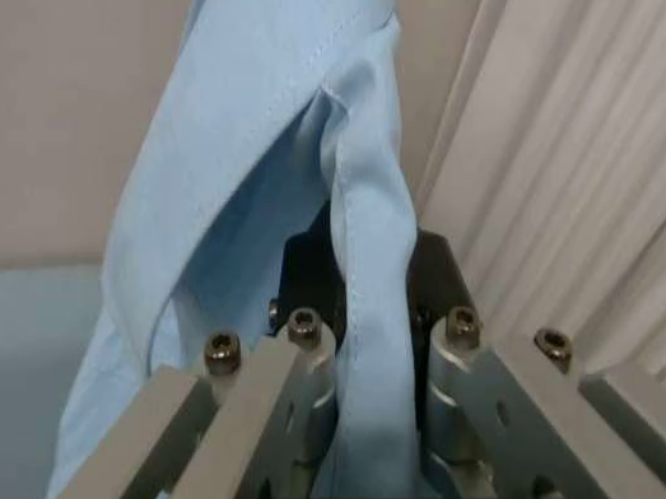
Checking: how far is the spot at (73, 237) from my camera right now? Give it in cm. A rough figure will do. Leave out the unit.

53

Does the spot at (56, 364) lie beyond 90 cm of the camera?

no

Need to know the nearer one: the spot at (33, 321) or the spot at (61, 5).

spot at (61, 5)

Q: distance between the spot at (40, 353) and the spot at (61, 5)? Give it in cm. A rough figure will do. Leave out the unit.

31

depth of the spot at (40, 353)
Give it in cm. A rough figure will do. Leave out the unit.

50

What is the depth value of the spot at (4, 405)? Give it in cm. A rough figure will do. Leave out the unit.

49

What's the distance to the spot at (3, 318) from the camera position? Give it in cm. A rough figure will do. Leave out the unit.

49

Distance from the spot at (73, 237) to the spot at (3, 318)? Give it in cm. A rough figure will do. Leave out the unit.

11

